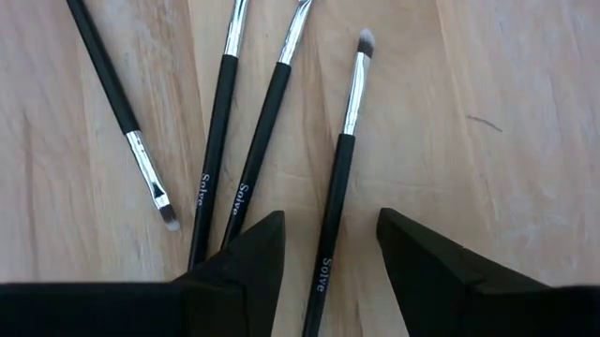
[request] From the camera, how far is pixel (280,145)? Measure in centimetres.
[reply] ~11.0 cm
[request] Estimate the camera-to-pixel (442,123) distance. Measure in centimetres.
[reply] ~10.9 cm
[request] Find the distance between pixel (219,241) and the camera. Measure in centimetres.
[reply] ~10.9 cm
